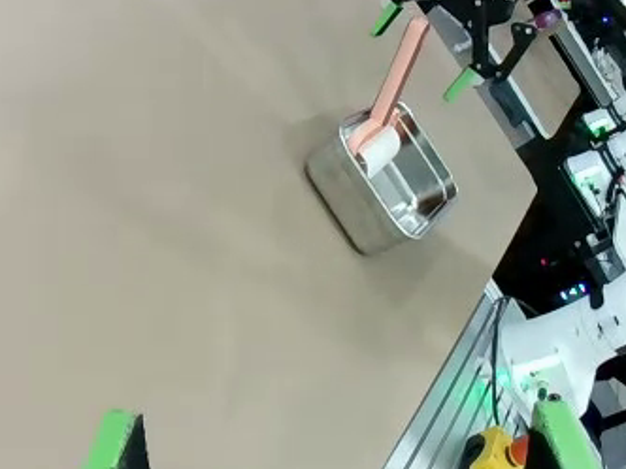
Guess how far the spot at x=268, y=370 is from the lens.
The range from the camera to the spot at x=268, y=370 is 47.1 cm.
Does the spot at x=329, y=32 lie beyond 50 cm of the camera?
Yes
Now determine: the spot at x=270, y=289 or the spot at x=351, y=223, which is farther from the camera?
Ranking the spot at x=270, y=289 and the spot at x=351, y=223 by depth, the farther comes out as the spot at x=351, y=223.
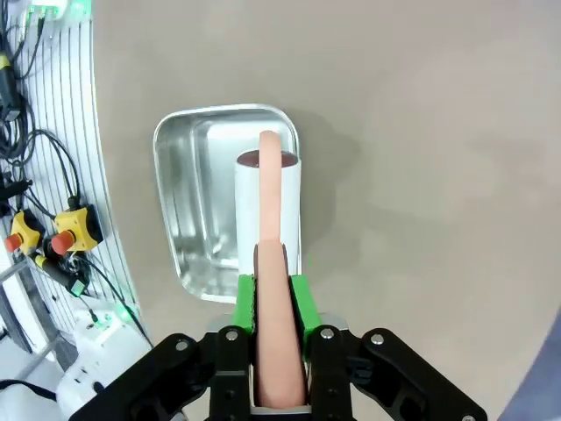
Guess how far the spot at x=491, y=46 is from the lens.
The range from the camera to the spot at x=491, y=46 is 21.9 cm.
Does the spot at x=471, y=121 lie beyond 20 cm of the camera?
Yes
Now determine: the spot at x=356, y=172 or the spot at x=229, y=405, which is farther from the camera?
Ranking the spot at x=356, y=172 and the spot at x=229, y=405 by depth, the farther comes out as the spot at x=356, y=172.
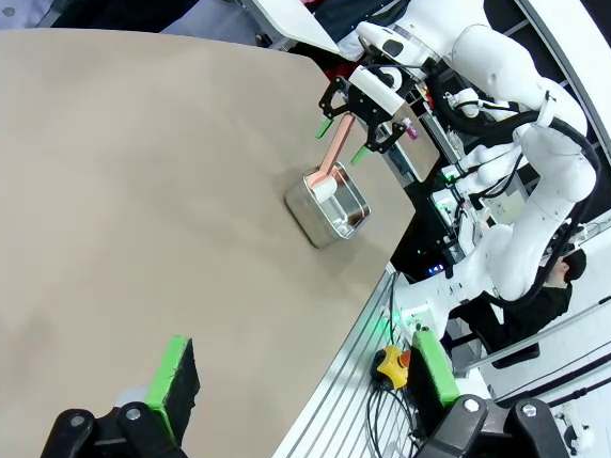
Guess how far the spot at x=508, y=417 is from the lens.
The range from the camera to the spot at x=508, y=417 is 9.4 cm.
Does the spot at x=298, y=291 lie beyond 40 cm of the camera?
Yes
Now determine: the spot at x=87, y=209 or the spot at x=273, y=215, which is farther from the camera?
Ranking the spot at x=87, y=209 and the spot at x=273, y=215 by depth, the farther comes out as the spot at x=273, y=215.
